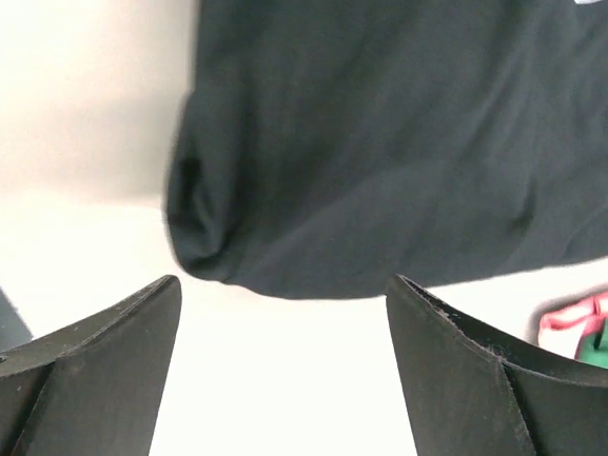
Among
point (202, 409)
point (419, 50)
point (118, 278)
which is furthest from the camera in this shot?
point (202, 409)

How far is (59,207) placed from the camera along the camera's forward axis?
6.91 inches

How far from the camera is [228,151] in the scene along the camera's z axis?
17.0 cm

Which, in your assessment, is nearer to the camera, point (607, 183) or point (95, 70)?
point (95, 70)

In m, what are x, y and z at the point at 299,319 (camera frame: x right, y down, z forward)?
(-0.003, 0.057, 0.256)

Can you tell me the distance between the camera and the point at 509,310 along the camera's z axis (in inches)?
12.18

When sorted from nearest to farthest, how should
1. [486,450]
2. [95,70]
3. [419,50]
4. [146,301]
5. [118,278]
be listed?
1. [486,450]
2. [146,301]
3. [95,70]
4. [419,50]
5. [118,278]

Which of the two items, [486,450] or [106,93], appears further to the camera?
[106,93]

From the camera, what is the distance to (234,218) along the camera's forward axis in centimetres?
18.1

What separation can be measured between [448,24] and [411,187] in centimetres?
7.3

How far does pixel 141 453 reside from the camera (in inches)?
4.28

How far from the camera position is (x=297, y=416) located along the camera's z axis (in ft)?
1.04

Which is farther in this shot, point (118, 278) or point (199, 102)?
point (118, 278)

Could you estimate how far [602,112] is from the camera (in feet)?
0.71

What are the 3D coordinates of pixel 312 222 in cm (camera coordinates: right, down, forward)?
(0.4, -0.2, 19.5)

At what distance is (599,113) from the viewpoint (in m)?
0.22

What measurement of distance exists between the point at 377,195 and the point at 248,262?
7.0cm

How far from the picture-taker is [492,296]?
29.4cm

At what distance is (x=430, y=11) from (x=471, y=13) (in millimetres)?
18

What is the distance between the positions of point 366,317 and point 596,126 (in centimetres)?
16.8

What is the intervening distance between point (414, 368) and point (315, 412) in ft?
0.75

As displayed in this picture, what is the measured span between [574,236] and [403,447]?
265 millimetres

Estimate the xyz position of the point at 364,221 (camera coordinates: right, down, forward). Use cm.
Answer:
(3.0, -0.3, 20.5)
